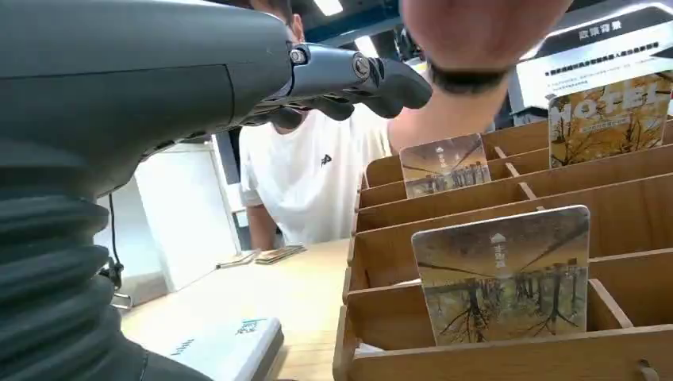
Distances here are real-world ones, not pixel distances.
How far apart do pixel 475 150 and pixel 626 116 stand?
0.252 feet

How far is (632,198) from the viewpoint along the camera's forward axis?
0.158 meters

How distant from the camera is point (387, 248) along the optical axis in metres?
0.198

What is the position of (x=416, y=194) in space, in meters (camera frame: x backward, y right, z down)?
(-0.232, 0.054, 0.001)

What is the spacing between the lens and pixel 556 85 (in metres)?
6.041

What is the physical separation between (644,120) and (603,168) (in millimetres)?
32

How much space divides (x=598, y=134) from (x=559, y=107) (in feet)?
0.089

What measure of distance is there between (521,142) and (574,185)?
6.5 cm

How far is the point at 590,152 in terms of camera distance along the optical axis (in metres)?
0.191

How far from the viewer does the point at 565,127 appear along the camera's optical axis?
7.37 inches

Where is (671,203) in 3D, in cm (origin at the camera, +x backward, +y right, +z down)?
(-15.2, 15.0, 0.5)

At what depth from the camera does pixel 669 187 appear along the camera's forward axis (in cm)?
15.2

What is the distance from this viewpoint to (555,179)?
188 millimetres

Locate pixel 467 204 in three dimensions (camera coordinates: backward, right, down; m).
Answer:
(-0.203, 0.078, 0.007)

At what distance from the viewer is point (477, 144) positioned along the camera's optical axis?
22.2 cm

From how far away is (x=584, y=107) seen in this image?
0.180 meters
